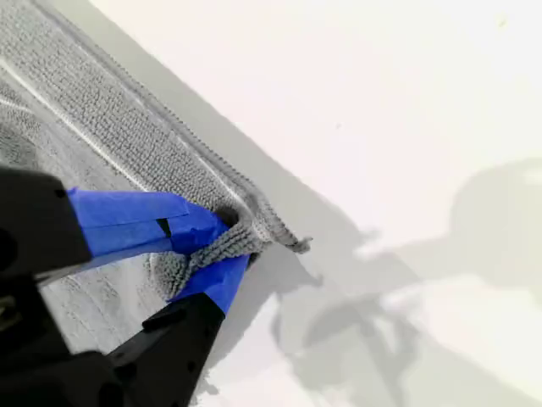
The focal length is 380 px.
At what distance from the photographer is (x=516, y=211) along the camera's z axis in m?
0.140

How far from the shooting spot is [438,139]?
0.143m

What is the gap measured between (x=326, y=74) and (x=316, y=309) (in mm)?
101

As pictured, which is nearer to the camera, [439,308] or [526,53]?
[526,53]

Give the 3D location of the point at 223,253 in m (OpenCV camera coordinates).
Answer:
(-0.017, 0.017, 0.127)

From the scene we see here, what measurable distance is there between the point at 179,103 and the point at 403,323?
0.137m

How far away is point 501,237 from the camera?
0.471ft

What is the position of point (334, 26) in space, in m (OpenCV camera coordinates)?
(0.023, -0.067, 0.146)

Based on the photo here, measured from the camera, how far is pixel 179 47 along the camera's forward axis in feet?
0.544

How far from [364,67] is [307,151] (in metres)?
0.039

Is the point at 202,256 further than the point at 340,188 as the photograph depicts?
No

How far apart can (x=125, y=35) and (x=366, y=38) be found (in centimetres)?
10.6

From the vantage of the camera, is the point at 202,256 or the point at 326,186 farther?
the point at 326,186

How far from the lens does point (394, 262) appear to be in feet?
0.522

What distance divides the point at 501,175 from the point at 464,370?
8.2 centimetres

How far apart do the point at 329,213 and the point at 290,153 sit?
3.0 cm

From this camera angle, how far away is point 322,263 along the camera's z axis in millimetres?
168

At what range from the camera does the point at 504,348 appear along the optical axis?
15.2cm

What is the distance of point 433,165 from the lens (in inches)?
5.74

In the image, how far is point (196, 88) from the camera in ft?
0.548

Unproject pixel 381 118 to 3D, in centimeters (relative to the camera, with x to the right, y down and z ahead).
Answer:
(4.1, -3.3, 14.8)
